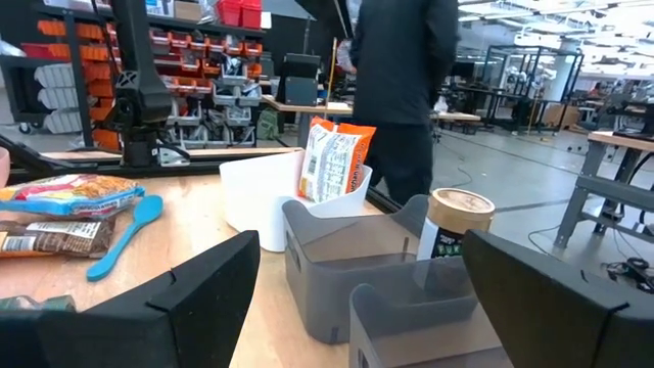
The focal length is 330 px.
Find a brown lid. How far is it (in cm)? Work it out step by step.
Position in the image: (462, 211)
Edges: (429, 200), (489, 220)
Size in pixels = sqrt((489 - 429)^2 + (220 - 200)^2) = 63 px
Physical size: about 5.5 cm
Depth = focal length * physical size / size in pixels = 330 * 5.5 / 63 = 28.8 cm
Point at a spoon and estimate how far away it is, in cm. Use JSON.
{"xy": [148, 209], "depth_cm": 45.7}
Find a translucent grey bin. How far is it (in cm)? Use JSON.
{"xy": [345, 251], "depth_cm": 41.1}
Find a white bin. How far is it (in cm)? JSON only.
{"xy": [260, 179], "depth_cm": 50.6}
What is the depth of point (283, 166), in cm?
53.4
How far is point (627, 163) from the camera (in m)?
2.307
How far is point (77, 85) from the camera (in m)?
2.170
